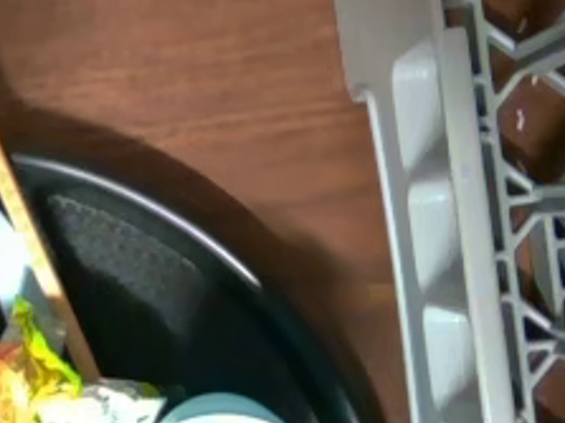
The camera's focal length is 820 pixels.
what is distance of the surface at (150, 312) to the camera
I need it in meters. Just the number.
0.329
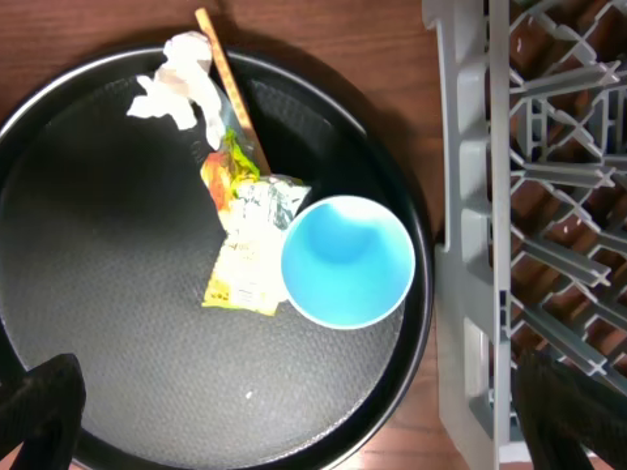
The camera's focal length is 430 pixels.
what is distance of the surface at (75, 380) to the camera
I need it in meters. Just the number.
0.088
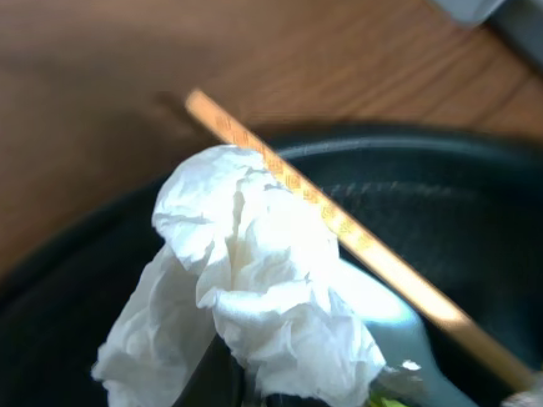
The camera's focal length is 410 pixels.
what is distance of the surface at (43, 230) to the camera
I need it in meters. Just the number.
0.136
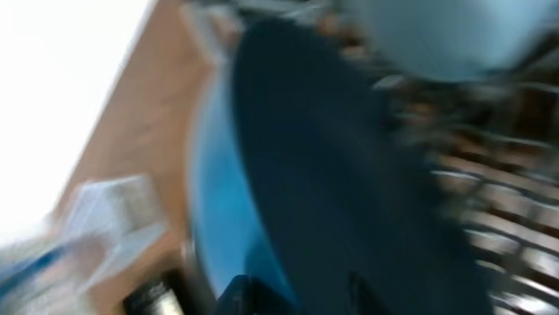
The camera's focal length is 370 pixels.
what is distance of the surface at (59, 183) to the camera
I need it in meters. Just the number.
1.017
